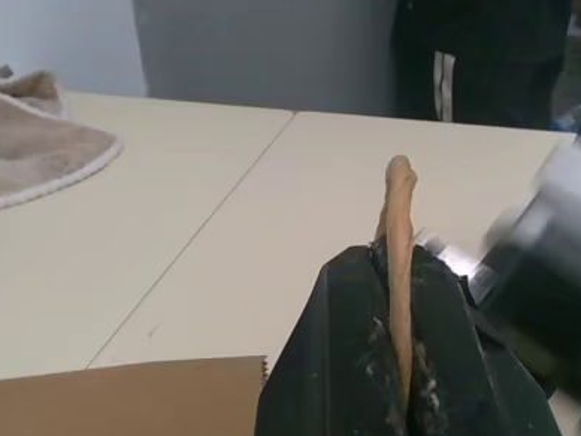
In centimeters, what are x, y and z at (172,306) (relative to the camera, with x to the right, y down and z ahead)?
(-7.8, 6.0, 40.3)

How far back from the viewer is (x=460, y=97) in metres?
0.94

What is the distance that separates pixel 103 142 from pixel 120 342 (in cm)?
31.2

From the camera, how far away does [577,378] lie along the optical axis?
168 millimetres

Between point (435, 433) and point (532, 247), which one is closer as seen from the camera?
point (435, 433)

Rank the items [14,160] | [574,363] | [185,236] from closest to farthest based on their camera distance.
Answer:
[574,363] < [185,236] < [14,160]

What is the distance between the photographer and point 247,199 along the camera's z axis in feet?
1.72

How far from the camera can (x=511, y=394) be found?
0.203 feet

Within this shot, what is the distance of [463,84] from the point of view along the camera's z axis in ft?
3.05

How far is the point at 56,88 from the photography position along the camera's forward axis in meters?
0.75

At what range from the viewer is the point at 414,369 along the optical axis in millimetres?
63

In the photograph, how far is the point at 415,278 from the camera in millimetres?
74

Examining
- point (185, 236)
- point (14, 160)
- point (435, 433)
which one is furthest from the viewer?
point (14, 160)

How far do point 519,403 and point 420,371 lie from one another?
11mm

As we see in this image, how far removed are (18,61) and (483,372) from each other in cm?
87.1

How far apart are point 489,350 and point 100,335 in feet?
1.15

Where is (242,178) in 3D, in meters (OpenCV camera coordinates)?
(-0.044, -0.037, 0.559)

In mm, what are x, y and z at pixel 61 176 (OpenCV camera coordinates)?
(-211, -38, 565)

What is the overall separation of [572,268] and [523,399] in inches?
4.51

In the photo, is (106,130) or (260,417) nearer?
(260,417)

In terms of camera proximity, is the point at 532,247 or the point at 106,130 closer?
the point at 532,247

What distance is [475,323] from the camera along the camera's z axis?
0.228 ft

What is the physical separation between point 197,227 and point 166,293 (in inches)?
3.38
